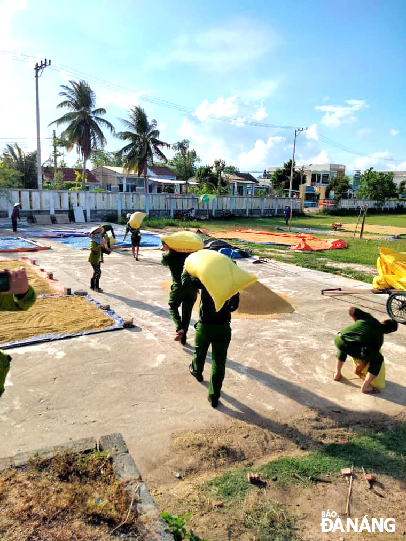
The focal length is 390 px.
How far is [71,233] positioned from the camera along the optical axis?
64.5 ft

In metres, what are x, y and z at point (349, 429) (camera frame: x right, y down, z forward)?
(1.62, 1.76, 4.29)

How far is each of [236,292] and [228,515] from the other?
2280 mm

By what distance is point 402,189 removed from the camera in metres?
67.9

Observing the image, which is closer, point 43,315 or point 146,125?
point 43,315

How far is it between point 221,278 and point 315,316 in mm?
4401

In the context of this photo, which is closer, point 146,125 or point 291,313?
point 291,313

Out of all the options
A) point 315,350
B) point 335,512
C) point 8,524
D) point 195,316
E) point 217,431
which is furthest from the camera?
point 195,316

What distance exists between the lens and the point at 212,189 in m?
42.3

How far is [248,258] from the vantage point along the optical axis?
47.6 ft

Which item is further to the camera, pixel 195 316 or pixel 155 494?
pixel 195 316

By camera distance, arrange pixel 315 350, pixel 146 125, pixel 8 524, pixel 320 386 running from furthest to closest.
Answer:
pixel 146 125 → pixel 315 350 → pixel 320 386 → pixel 8 524

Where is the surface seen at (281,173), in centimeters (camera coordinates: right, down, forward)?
(1130, -1396, 5603)

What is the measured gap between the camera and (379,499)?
324 cm

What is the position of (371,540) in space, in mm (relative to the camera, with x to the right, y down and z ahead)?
(1239, 1989, 2861)

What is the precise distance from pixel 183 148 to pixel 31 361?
6022 cm

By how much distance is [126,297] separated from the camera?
353 inches

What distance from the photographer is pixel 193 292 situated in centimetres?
606

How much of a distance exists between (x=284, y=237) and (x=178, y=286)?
645 inches

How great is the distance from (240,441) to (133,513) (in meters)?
1.55

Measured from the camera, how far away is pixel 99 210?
2634cm

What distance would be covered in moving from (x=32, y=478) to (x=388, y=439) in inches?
135

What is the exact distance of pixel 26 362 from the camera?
214 inches
